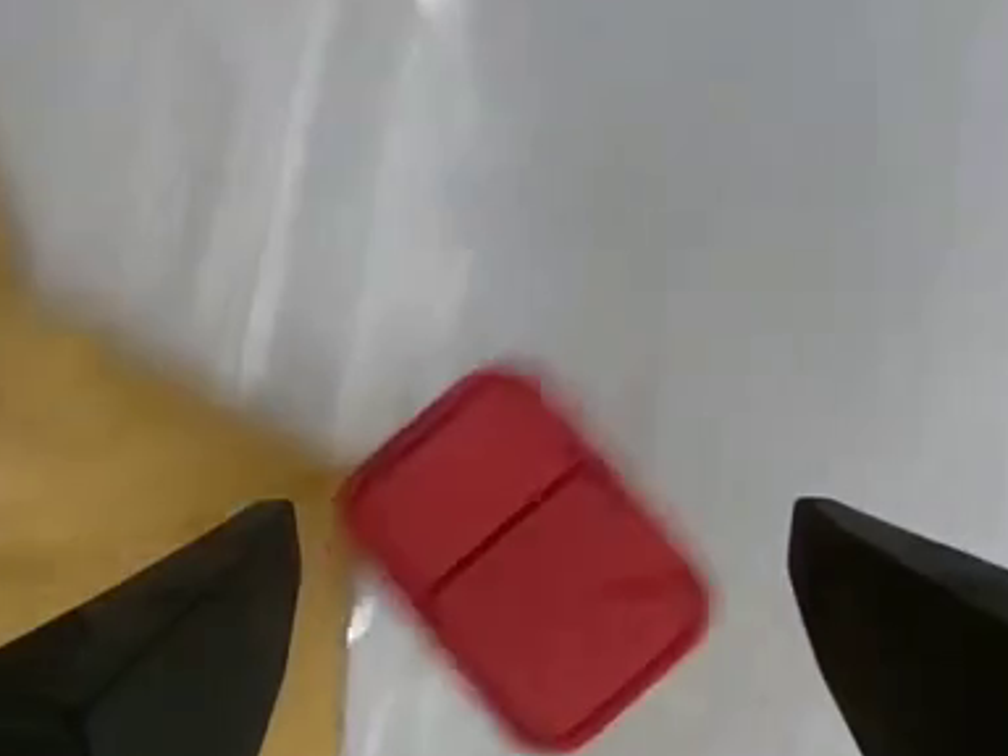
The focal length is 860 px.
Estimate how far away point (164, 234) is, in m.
0.247
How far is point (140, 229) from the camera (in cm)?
24.6
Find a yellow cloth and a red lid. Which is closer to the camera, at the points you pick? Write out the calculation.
Yellow cloth: at (11, 465), depth ≈ 20.2 cm
Red lid: at (536, 565), depth ≈ 15.8 cm
Compare the depths: 15.8 < 20.2
Closer: red lid
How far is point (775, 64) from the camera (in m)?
0.259
